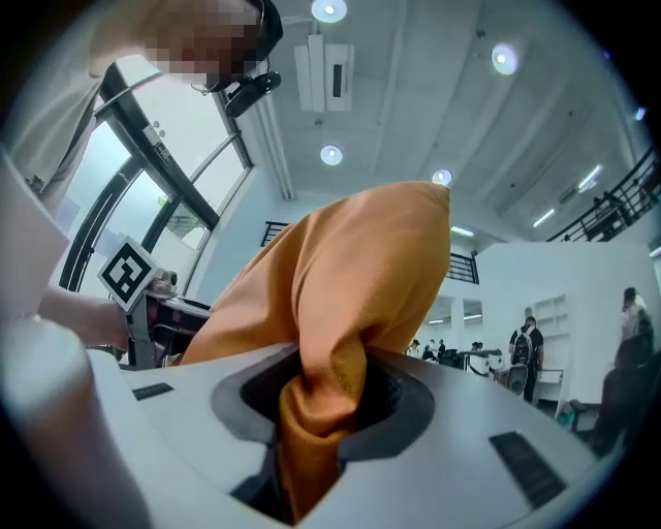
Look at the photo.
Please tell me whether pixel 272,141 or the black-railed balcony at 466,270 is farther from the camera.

The black-railed balcony at 466,270

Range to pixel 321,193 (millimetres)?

Approx. 4560mm

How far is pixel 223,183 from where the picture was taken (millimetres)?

Approx. 2766mm

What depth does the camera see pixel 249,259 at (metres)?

Approx. 3.632m

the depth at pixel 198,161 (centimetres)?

Approx. 195.0cm

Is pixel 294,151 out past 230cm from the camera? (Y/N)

Y

